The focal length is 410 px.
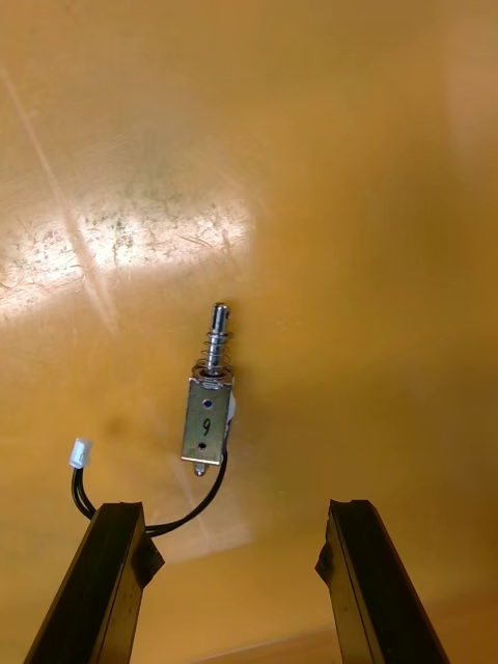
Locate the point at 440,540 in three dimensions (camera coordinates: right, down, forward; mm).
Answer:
(77, 84, 155)

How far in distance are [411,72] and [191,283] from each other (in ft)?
0.298

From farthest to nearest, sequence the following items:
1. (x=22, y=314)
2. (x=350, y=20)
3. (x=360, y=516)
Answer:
(x=22, y=314), (x=350, y=20), (x=360, y=516)

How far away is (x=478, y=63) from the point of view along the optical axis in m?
0.116

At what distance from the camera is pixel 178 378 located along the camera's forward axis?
141 mm

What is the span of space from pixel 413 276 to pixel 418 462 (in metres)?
0.068

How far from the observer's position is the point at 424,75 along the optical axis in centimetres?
11.8

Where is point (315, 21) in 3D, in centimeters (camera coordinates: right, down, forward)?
(2.2, -8.6, 11.5)

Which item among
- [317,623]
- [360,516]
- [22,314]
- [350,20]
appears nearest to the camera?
[360,516]

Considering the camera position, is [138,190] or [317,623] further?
[317,623]

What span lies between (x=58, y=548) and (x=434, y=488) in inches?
5.78

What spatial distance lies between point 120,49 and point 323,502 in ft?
0.543

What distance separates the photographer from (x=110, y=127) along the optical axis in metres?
0.123

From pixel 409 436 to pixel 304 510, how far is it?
48 mm

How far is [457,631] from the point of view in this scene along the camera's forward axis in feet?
0.506

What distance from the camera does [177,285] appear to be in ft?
0.439

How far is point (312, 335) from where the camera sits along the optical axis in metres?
0.137

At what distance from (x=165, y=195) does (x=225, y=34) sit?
4.9cm

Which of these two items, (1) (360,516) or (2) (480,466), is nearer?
(1) (360,516)

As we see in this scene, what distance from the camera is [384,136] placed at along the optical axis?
122mm

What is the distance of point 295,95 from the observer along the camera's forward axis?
12.0cm

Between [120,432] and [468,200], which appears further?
[120,432]

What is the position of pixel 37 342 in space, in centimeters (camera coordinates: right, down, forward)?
(-6.9, 0.7, 14.0)
